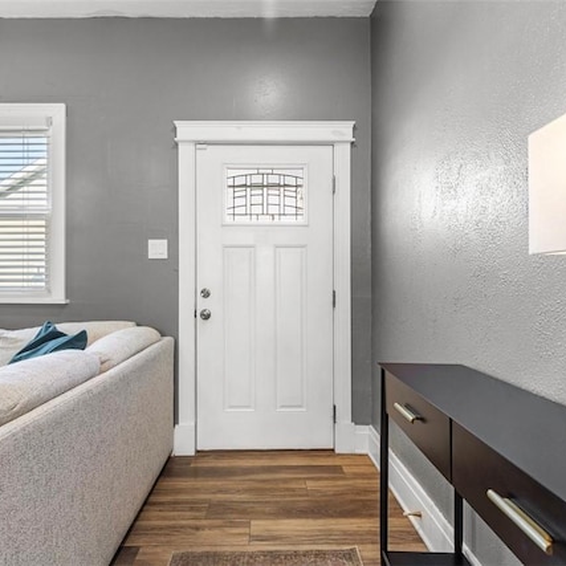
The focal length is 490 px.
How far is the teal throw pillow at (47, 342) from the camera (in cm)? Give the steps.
Edges: (11, 358), (88, 343)
Actual size ≈ 34.4 cm
Size in the image = √((88 − 11)² + (358 − 343)²) = 78 px
Distance = focal length × actual size / size in the image = 490 × 34.4 / 78 = 216.1 cm
